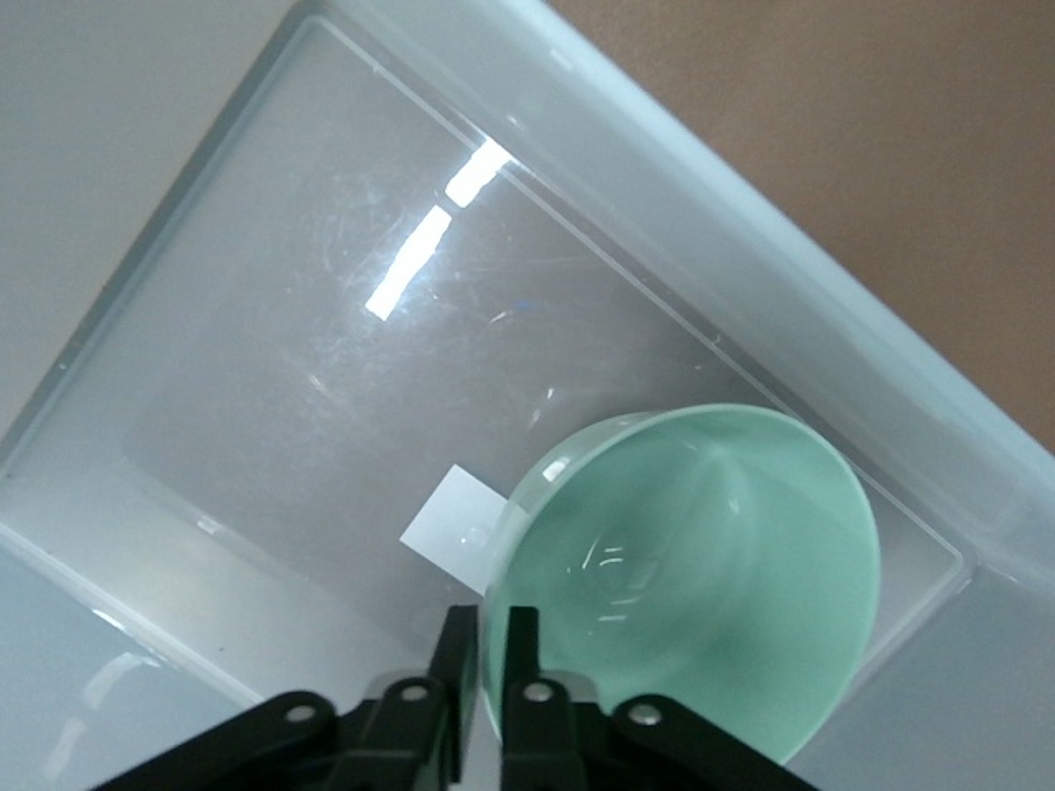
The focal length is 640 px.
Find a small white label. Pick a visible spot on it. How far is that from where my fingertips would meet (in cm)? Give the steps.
Where the fingertips would meet: at (492, 644), depth: about 16.4 cm
Small white label: at (452, 531), depth: about 22.3 cm
Forward = object depth - fingertip depth = 22.3 - 16.4 = 5.9 cm
Right of the fingertips: about -1.8 cm
Down from the fingertips: about -1.7 cm
Total distance = sqrt(forward^2 + right^2 + down^2) = sqrt(5.9^2 + (-1.8)^2 + (-1.7)^2) = 6.4 cm
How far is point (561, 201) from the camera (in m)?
0.20
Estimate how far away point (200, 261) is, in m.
0.20
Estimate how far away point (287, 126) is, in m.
0.20
